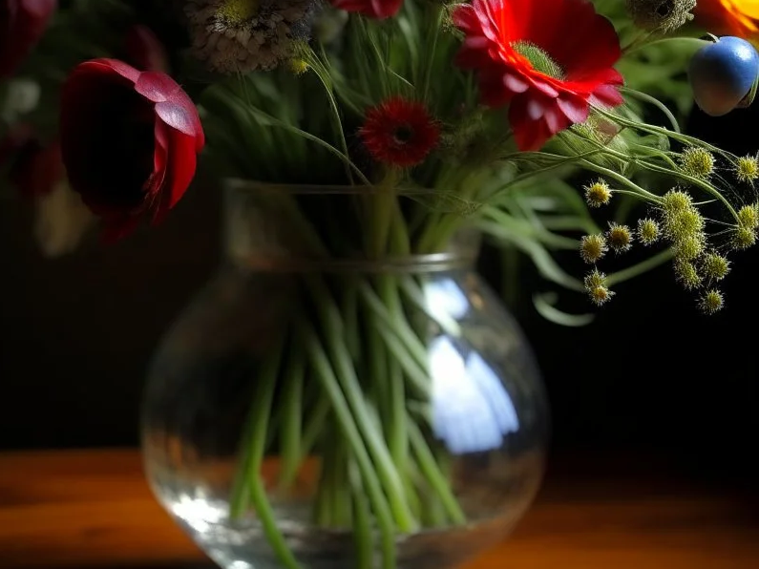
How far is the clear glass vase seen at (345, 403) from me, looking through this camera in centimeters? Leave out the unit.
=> 83
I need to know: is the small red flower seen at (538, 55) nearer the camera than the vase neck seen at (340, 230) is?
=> yes
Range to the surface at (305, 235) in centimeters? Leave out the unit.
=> 84
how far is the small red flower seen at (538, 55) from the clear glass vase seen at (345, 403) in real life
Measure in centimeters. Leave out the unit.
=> 19
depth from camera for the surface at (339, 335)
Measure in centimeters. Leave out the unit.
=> 83
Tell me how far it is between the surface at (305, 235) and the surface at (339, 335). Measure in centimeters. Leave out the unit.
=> 5
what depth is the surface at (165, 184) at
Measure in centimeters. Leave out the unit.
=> 74
